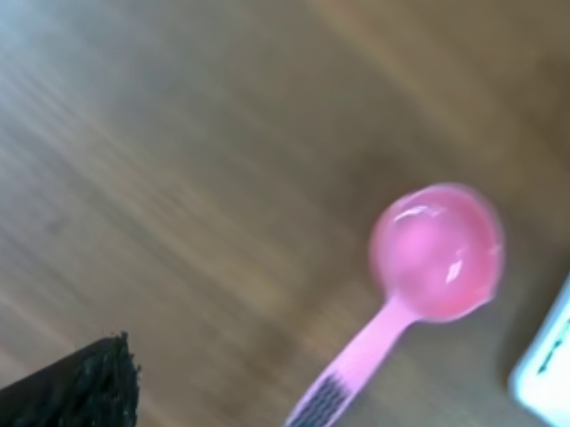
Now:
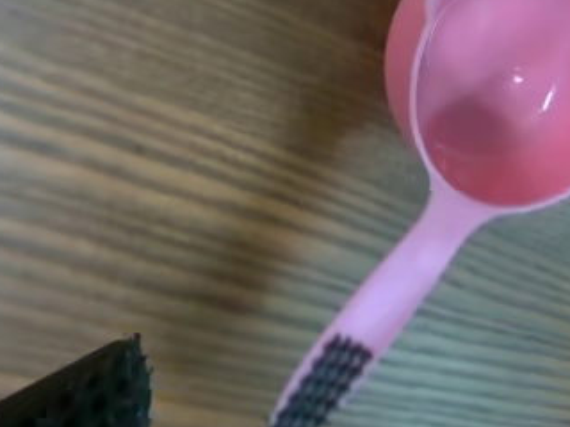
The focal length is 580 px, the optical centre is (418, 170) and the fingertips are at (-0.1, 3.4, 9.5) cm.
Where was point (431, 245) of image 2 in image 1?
[385, 328]
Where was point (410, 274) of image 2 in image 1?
[371, 343]
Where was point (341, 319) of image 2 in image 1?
[331, 366]
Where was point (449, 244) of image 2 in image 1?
[395, 330]
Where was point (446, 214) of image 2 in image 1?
[395, 310]
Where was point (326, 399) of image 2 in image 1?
[314, 426]
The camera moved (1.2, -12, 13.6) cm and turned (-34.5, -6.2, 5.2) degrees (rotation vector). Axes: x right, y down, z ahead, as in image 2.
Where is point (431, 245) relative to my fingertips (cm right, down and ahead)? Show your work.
In image 1: (385, 328)
Lens distortion: small
With the camera's turn undone = (385, 328) rotated by (34.5, 6.2, -5.2) degrees = (448, -33)
Disparity in y = -33 − 245 = -278 px
Pixels from centre = -33 − 170 = -203 px
Depth = (focal length × move down − pixels from centre × move ahead) / disparity = (580 × (-12) − (-203) × 13.6) / (-278) = (-6960 − (-2760.8)) / (-278) = -4199.2 / (-278) = 15.1 cm
Right of the camera = (x − centre x) × depth / focal length = (431 − 418) × 15.1 / 580 = 0.3 cm
Down from the camera = (y − centre y) × depth / focal length = (245 − 170) × 15.1 / 580 = 2.0 cm
From the fingertips = (right, down, depth) − fingertips = (0.3, 2.0, 15.1) − (-0.1, 3.4, 9.5) = (0.4, -1.4, 5.6) cm
If I closed now, would that point be between the fingertips? no
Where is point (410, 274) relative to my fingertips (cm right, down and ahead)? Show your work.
In image 1: (371, 343)
Lens distortion: small
With the camera's turn undone = (371, 343) rotated by (34.5, 6.2, -5.2) degrees = (435, -16)
Disparity in y = -16 − 274 = -290 px
Pixels from centre = -16 − 170 = -186 px
Depth = (focal length × move down − pixels from centre × move ahead) / disparity = (580 × (-12) − (-186) × 13.6) / (-290) = (-6960 − (-2529.6)) / (-290) = -4430.4 / (-290) = 15.3 cm
Right of the camera = (x − centre x) × depth / focal length = (410 − 418) × 15.3 / 580 = -0.2 cm
Down from the camera = (y − centre y) × depth / focal length = (274 − 170) × 15.3 / 580 = 2.7 cm
From the fingertips = (right, down, depth) − fingertips = (-0.2, 2.7, 15.3) − (-0.1, 3.4, 9.5) = (-0.1, -0.7, 5.8) cm
If I closed now, would that point be between the fingertips? no
